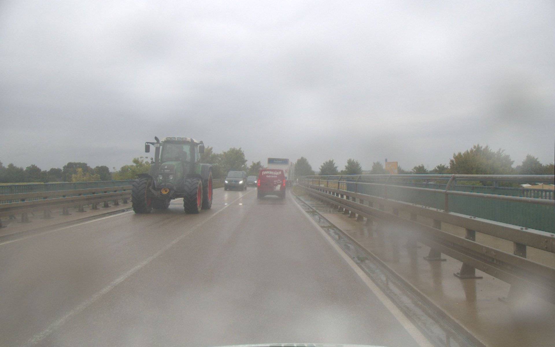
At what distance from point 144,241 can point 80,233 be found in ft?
8.00

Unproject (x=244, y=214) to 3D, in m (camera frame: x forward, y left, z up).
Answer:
(16.98, 1.35, -1.54)

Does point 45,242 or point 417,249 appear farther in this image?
point 45,242

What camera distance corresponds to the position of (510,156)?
70506 millimetres

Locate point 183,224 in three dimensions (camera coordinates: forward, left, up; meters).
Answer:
(13.38, 2.81, -1.48)

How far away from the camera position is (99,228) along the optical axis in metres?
12.5

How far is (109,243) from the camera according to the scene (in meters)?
9.92

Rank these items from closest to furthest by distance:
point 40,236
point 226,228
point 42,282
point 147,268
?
point 42,282 < point 147,268 < point 40,236 < point 226,228

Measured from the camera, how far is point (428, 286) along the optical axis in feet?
19.8

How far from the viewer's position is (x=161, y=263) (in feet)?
25.5

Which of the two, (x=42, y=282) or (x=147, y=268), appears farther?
(x=147, y=268)

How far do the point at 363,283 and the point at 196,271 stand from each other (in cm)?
251

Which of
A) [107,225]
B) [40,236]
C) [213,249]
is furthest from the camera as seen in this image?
[107,225]

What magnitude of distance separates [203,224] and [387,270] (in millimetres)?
7081

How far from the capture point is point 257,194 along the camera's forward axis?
96.0 ft

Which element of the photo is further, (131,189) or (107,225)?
(131,189)

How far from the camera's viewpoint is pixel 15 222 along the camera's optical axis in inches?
517

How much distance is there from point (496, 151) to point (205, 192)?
6469cm

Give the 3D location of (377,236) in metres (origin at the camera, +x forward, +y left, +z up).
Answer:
(10.37, -2.12, -1.41)

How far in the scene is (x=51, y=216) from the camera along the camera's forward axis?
14733mm

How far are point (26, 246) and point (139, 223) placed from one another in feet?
14.8

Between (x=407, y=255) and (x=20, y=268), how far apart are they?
6383 mm

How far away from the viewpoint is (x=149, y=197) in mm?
18644
